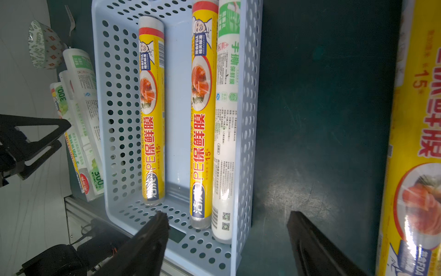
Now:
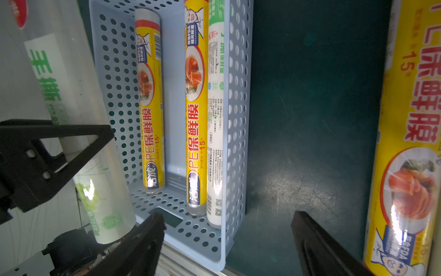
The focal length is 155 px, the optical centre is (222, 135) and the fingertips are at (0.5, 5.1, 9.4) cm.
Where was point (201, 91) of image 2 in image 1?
[208, 101]
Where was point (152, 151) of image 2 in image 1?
[153, 161]
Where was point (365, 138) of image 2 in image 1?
[373, 151]
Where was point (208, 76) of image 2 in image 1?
[216, 87]
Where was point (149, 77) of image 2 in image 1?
[152, 85]
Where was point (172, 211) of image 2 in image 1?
[173, 224]
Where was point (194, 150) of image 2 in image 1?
[200, 161]
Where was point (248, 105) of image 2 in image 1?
[256, 116]
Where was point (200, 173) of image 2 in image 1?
[205, 185]
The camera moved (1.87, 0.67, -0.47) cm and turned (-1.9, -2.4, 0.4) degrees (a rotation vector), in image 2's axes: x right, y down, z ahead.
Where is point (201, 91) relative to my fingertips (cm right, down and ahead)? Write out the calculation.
Match in image 1: (208, 101)
Lens distortion: small
Without the rotation = (208, 101) rotated by (1.9, 2.4, -0.4) degrees = (214, 96)
Shift in x = 214 - 201 = 13 px
Pixels from centre = 214 - 222 = -8 px
Depth = (focal length * move right - pixels from centre * move ahead) / shift = (155 * 1.87 - (-8) * (-0.47)) / 13 = (289.85 - 3.76) / 13 = 286.09 / 13 = 22.0 cm
Right of the camera ~ -3.1 cm
Down from the camera ~ -5.8 cm
From the fingertips = (right, down, depth) - fingertips = (-3.1, -5.8, 22.0) - (0.5, 5.1, 9.4) = (-3.6, -10.9, 12.6) cm
Between the fingers? no
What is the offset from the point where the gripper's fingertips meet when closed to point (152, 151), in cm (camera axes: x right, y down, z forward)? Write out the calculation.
Match in image 1: (153, 161)
Lens distortion: small
Without the rotation = (153, 161) rotated by (1.9, 2.4, -0.4) degrees = (161, 156)
Shift in x = 161 - 152 = 9 px, too small to triangulate
Estimated depth ~ 28.8 cm
Right of the camera ~ -13.1 cm
Down from the camera ~ 2.8 cm
From the fingertips = (right, down, depth) - fingertips = (-13.1, 2.8, 28.8) - (0.5, 5.1, 9.4) = (-13.6, -2.3, 19.4) cm
Between the fingers? no
